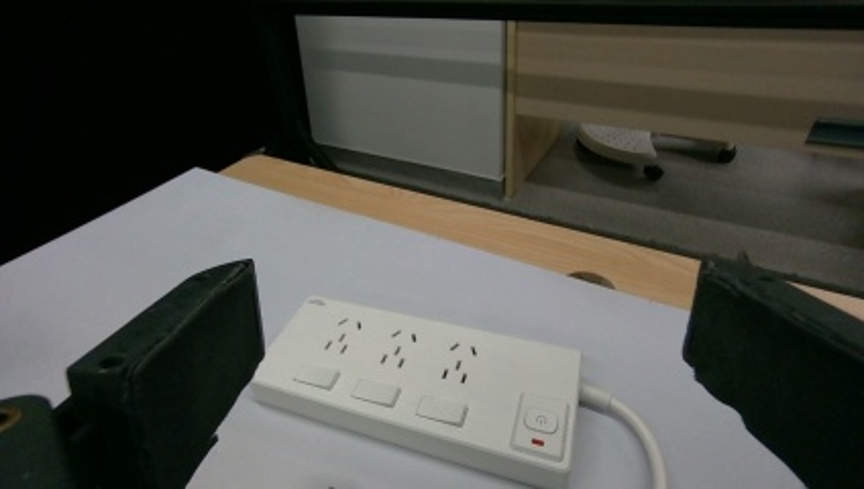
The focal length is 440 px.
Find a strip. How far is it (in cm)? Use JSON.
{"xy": [418, 386], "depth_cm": 28.0}
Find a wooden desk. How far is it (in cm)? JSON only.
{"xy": [691, 70], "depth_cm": 118.7}
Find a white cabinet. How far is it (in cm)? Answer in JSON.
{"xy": [402, 92], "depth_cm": 160.9}
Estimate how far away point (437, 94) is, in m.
1.55
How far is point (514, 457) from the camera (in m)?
0.24
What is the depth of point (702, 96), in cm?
120.8
